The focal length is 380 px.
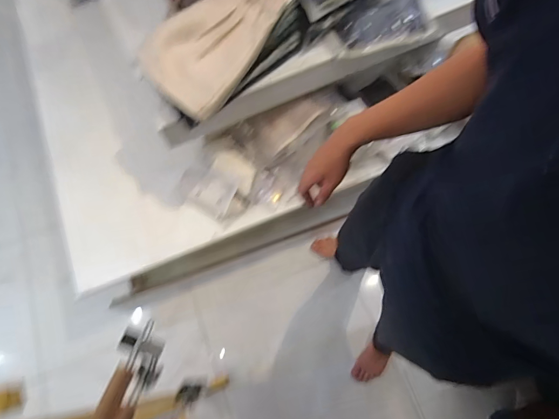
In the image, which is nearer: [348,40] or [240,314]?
[348,40]

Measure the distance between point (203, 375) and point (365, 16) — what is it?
4.150ft

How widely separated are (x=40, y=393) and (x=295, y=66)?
1.367 m

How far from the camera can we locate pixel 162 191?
127.2cm

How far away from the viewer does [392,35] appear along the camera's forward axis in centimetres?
111.0

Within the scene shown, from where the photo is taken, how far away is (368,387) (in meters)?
1.262

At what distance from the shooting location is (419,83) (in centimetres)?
52.7

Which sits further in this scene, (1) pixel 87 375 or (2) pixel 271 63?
(1) pixel 87 375

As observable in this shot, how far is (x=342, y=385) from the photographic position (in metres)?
1.273

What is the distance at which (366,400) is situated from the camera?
4.080ft

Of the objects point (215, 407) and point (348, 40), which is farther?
point (215, 407)

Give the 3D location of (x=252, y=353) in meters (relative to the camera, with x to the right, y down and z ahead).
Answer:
(-0.096, 0.526, 1.347)

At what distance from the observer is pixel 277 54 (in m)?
1.082

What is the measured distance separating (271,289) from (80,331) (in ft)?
2.273

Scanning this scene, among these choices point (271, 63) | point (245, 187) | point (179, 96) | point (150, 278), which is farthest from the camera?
point (150, 278)

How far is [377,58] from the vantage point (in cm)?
116.6

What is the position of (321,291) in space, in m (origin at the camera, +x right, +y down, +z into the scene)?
(0.162, 0.317, 1.424)

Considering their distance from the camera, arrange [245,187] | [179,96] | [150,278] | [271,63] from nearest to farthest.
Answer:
[179,96], [271,63], [245,187], [150,278]

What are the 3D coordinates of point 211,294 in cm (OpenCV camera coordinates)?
(-25.2, 32.0, 140.8)

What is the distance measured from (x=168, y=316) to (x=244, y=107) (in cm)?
77.6

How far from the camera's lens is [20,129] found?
189.7 centimetres

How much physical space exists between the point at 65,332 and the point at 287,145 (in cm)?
103.3

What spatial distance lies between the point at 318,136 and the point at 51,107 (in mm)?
1307
